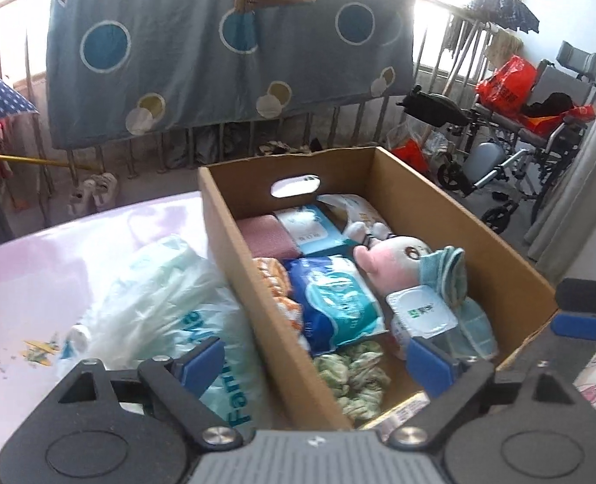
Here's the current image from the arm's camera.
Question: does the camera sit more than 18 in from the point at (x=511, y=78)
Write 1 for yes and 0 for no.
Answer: 1

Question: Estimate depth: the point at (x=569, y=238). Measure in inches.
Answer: About 41.0 in.

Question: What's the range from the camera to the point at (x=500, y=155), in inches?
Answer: The point at (x=500, y=155) sits about 41.4 in away.

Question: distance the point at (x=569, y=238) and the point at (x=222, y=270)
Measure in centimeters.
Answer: Around 144.4 cm.

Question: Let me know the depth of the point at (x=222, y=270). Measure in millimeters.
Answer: About 348 mm.

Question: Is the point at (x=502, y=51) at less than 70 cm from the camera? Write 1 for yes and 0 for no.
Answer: 0

